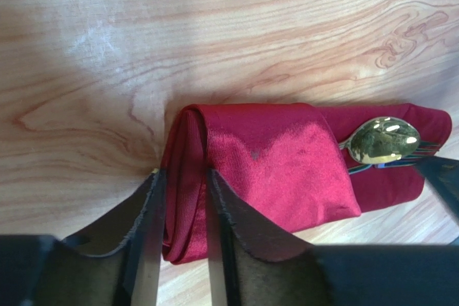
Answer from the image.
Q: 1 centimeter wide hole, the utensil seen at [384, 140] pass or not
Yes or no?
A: no
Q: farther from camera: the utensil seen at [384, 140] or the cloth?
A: utensil
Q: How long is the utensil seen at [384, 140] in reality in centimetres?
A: 4.9
